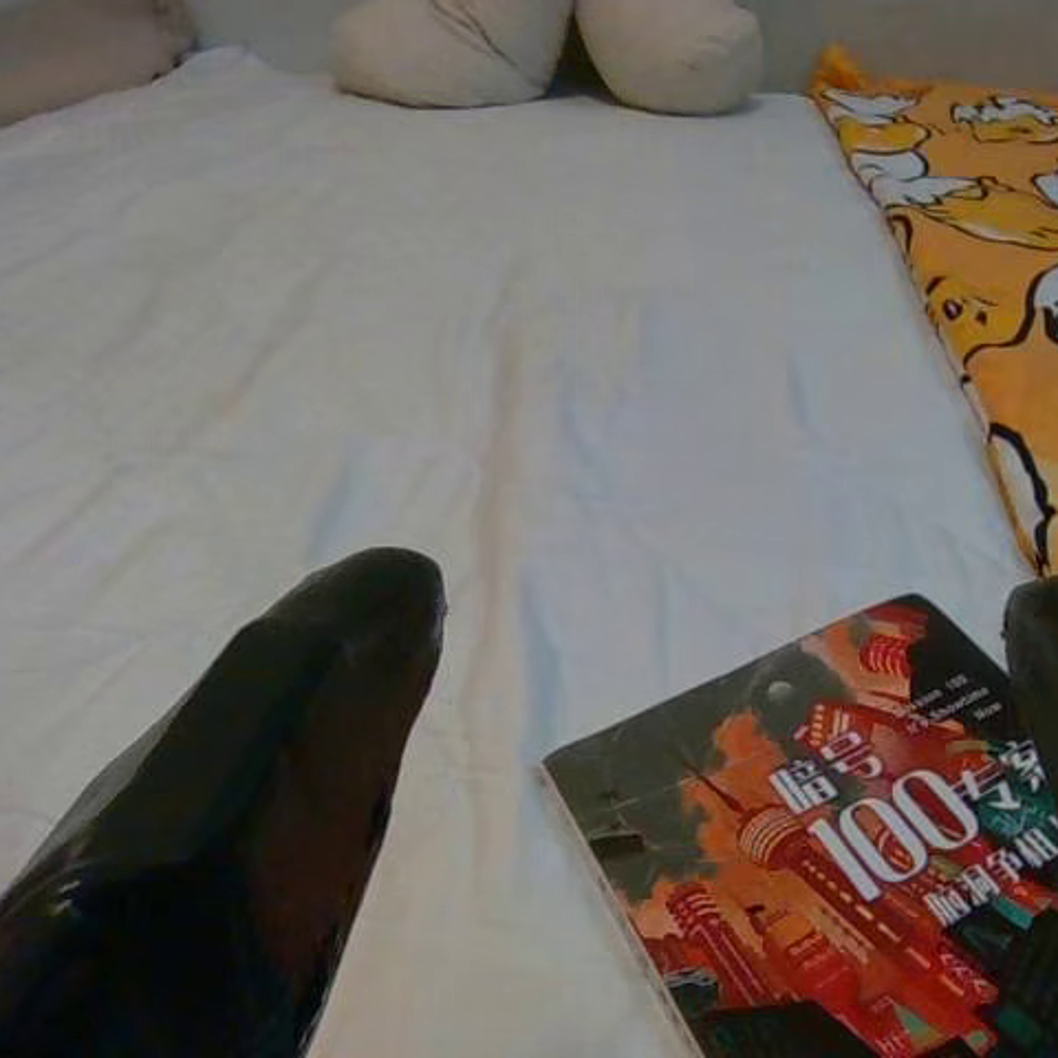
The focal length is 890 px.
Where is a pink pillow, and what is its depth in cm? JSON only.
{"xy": [40, 56], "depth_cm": 87.2}
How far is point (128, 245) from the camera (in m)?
0.58
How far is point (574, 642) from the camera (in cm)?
30.4
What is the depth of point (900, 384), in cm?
46.6
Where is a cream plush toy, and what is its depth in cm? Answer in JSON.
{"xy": [673, 56], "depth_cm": 89.7}
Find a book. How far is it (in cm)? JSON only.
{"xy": [825, 843], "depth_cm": 24.3}
